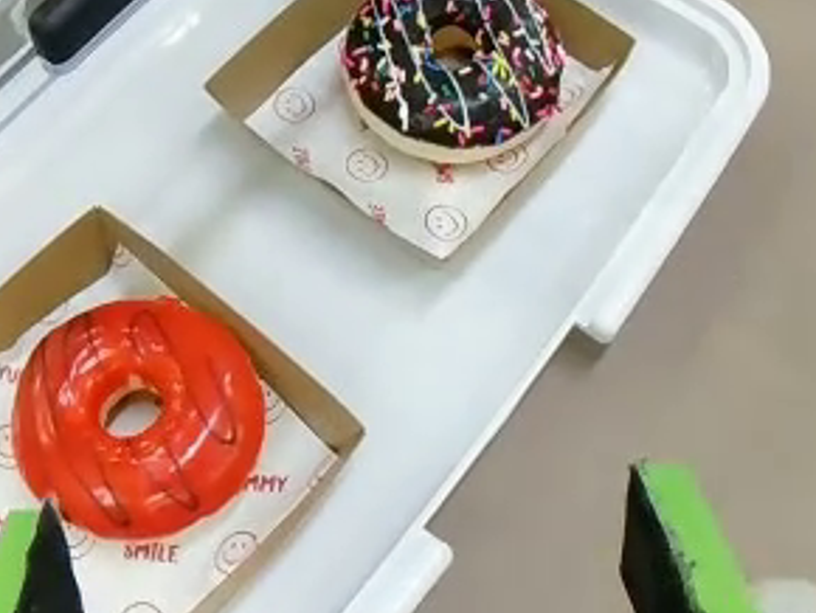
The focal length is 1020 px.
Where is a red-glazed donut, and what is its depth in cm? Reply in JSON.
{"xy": [150, 485], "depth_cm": 33.9}
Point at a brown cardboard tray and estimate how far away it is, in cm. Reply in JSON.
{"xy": [77, 254], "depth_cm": 39.9}
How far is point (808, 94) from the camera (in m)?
0.455
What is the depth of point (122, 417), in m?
0.374
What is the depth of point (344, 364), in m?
0.393
